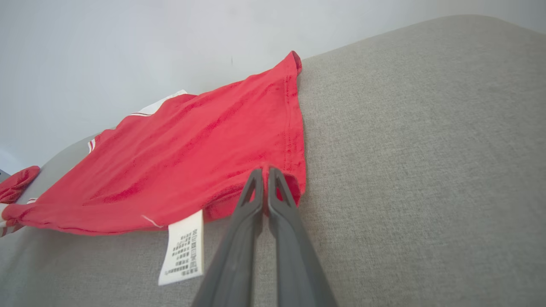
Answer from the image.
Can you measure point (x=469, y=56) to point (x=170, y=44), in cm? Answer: Just about 61 cm.
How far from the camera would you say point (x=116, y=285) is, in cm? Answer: Depth: 18 cm.
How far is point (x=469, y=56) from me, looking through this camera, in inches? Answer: Its depth is about 9 in.
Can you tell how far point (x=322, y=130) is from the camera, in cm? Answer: The camera is 21 cm from point (x=322, y=130).
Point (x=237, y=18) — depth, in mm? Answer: Somewhere near 480 mm.
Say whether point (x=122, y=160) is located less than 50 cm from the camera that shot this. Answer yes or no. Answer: yes
